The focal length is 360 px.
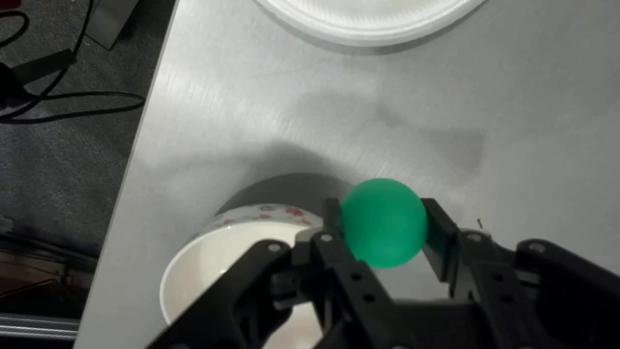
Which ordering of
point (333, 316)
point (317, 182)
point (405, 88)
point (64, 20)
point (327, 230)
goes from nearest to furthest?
point (333, 316), point (327, 230), point (405, 88), point (317, 182), point (64, 20)

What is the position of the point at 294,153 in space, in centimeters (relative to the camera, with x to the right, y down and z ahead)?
(-1.5, -1.9, 31.6)

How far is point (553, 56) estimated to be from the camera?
286mm

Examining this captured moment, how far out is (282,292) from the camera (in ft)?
0.383

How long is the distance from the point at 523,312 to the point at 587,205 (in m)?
0.371

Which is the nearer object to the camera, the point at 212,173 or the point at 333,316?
the point at 333,316

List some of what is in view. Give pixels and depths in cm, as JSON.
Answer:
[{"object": "white bowl", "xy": [213, 262], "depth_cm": 33.9}]

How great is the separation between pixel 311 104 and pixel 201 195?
132 millimetres

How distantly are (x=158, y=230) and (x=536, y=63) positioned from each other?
36.7 centimetres

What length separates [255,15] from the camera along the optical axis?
0.256 metres

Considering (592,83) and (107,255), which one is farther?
(107,255)

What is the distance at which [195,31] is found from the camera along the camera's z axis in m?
0.258

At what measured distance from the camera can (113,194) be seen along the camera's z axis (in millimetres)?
1267

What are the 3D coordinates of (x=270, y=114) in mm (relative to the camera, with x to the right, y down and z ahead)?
(-34, -51, 295)

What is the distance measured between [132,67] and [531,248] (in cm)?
115.7

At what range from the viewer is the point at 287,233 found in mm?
342

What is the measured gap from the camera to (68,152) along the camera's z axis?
3.842 ft

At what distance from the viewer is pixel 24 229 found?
1.295 metres
